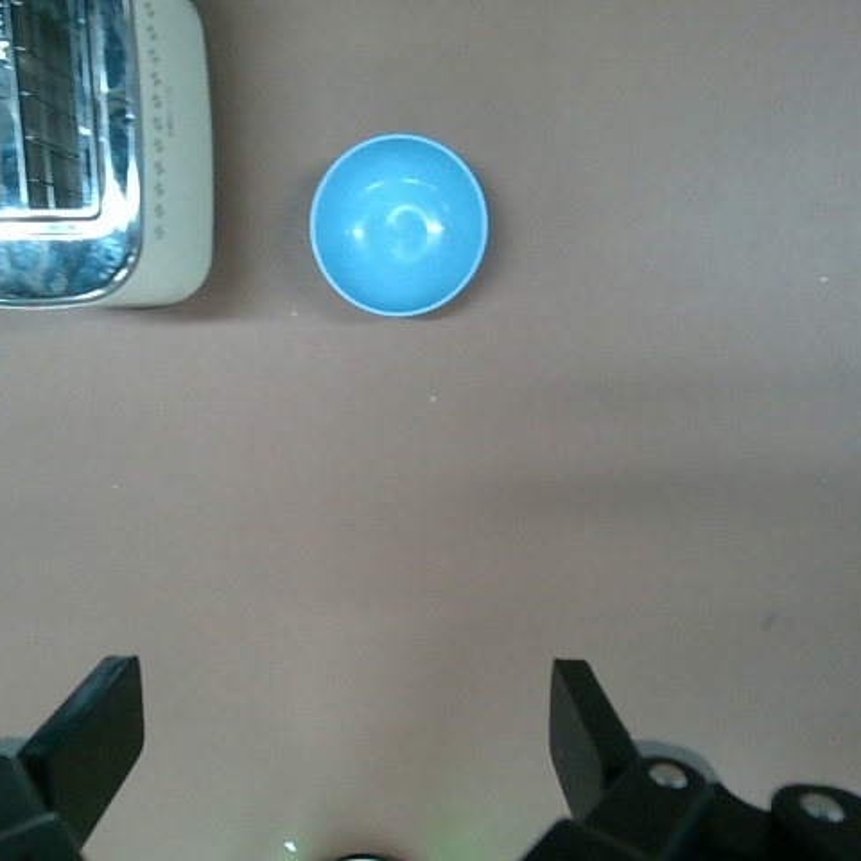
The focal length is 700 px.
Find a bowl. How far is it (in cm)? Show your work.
Position in the image: (397, 225)
Edge pixels: (399, 135), (399, 316)
Span in pixels = 316 - 135 = 181 px
Physical span ≈ 13.6 cm
Distance from the camera = focal length * physical span / span in pixels = 700 * 13.6 / 181 = 52.6 cm
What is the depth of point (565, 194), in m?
0.575
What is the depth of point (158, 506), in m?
0.635
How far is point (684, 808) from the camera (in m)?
0.098
